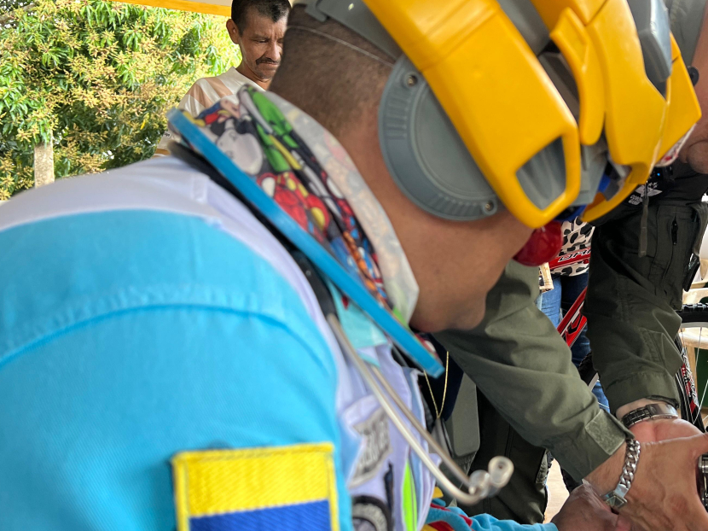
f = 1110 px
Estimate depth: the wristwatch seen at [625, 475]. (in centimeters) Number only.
116.4
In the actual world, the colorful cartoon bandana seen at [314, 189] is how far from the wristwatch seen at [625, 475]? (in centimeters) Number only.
58.8
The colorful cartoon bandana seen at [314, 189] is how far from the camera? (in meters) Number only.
0.697
